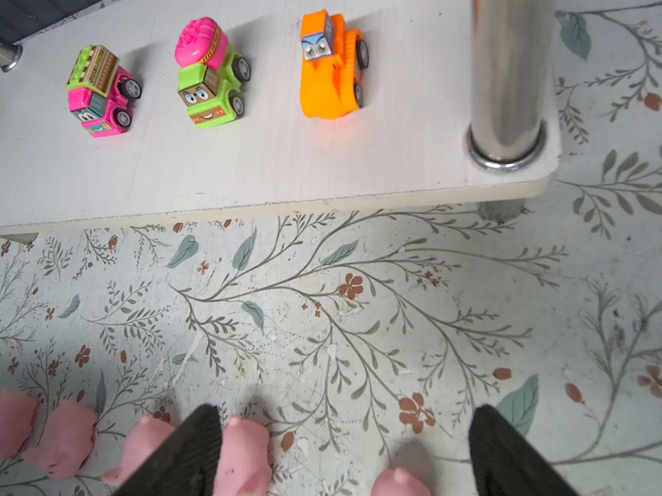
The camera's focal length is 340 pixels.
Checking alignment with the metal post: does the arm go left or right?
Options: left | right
right
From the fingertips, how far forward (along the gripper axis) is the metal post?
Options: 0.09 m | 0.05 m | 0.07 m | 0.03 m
0.03 m
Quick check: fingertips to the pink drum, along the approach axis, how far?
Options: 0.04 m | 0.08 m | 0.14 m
0.14 m
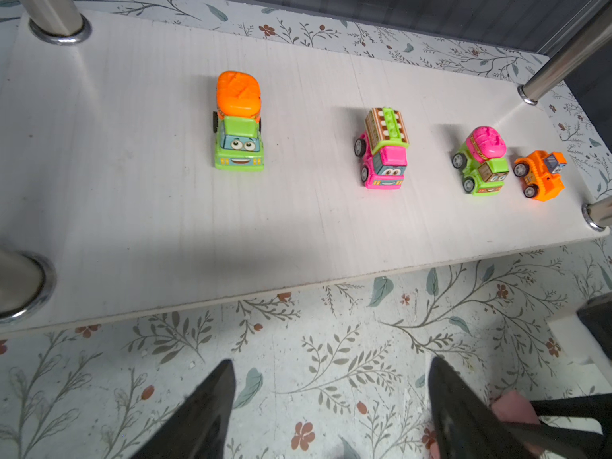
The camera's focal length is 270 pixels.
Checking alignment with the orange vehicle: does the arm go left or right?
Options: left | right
right
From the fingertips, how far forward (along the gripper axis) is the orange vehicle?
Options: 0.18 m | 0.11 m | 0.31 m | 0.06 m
0.18 m
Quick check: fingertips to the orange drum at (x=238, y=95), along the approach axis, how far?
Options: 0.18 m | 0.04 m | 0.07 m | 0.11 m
0.11 m
